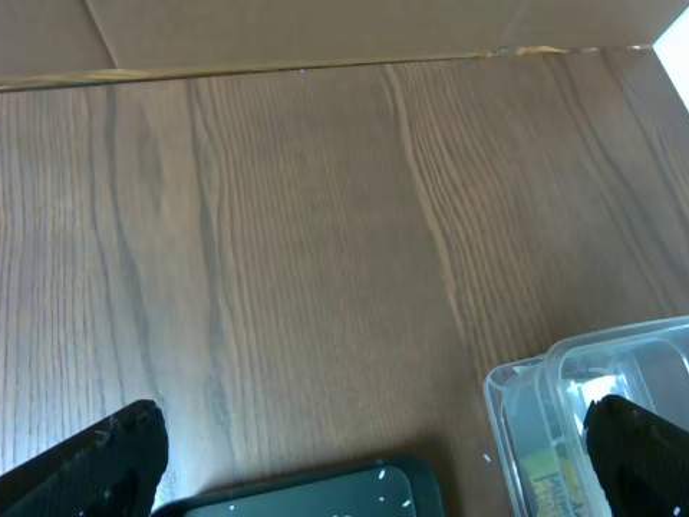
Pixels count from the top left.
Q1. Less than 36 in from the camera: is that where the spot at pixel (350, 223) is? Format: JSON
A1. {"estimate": true}

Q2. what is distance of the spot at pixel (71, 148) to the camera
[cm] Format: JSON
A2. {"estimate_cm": 41.0}

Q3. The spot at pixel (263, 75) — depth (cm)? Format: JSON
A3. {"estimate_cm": 46.0}

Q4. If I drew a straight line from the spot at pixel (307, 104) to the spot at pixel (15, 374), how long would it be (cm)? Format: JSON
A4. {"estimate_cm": 32.3}

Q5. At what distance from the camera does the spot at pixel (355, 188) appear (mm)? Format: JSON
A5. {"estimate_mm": 424}

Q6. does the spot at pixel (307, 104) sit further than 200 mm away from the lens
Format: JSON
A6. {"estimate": true}

